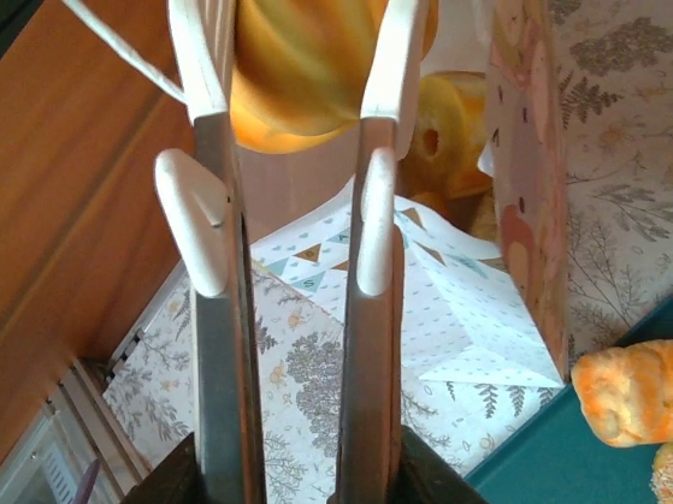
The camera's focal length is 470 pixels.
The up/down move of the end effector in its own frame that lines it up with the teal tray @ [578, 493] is 7.3 inches down.
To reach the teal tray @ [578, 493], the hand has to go right.
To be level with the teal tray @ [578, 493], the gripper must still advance 5.6 inches.
